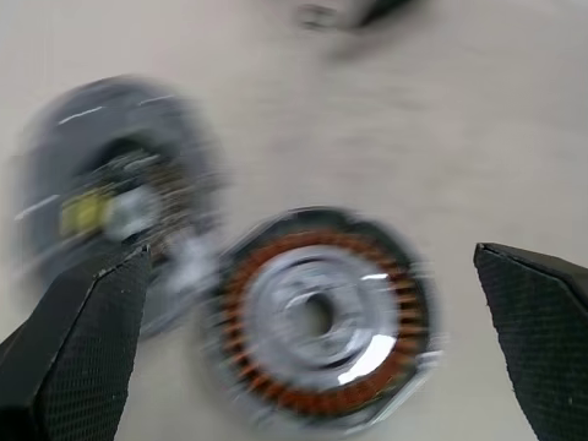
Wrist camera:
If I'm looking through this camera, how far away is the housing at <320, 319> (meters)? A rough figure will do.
0.19 m
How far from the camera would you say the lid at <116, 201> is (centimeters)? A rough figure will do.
17 cm
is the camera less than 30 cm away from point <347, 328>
yes
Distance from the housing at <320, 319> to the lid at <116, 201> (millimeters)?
89 mm
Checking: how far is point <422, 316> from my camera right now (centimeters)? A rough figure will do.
19 cm
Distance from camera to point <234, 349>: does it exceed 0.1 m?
yes
